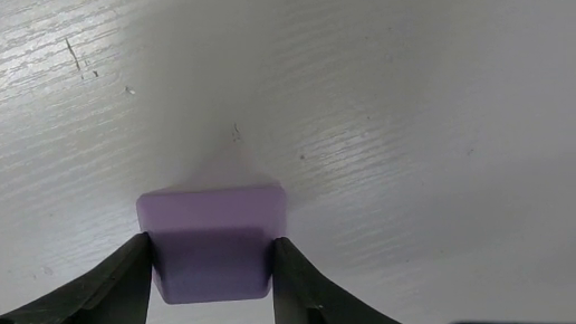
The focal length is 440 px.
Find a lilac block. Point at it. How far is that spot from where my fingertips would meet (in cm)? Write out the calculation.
Where the fingertips would meet: pixel (211, 246), depth ~ 14.9 cm
Lilac block: pixel (212, 237), depth ~ 13.8 cm
Forward = object depth - fingertip depth = 13.8 - 14.9 = -1.1 cm
Right of the fingertips ~ 0.1 cm
Down from the fingertips ~ -0.4 cm
Distance = sqrt(forward**2 + right**2 + down**2) = sqrt((-1.1)**2 + 0.1**2 + (-0.4)**2) = 1.2 cm
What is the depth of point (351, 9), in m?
0.13
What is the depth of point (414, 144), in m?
0.15
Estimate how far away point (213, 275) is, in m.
0.14
